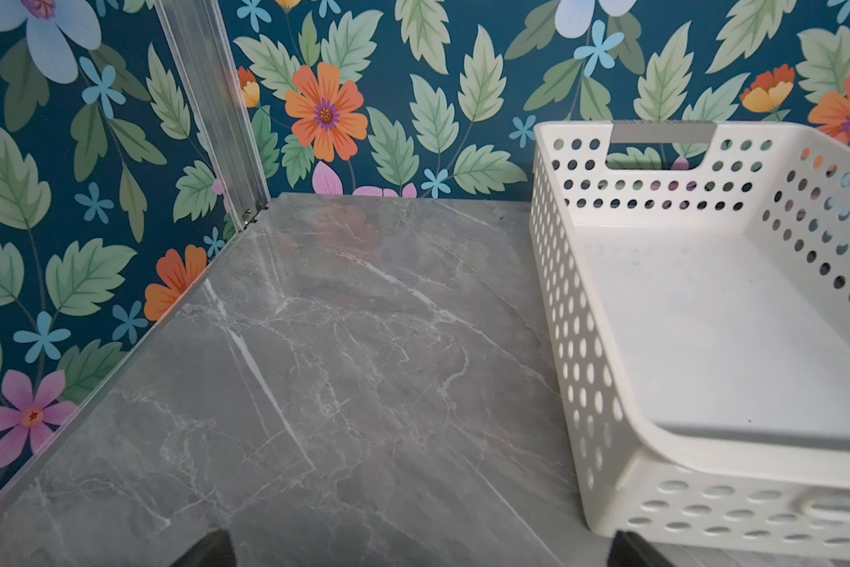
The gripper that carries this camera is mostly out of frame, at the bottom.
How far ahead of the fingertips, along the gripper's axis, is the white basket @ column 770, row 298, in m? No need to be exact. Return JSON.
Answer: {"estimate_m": 0.20}
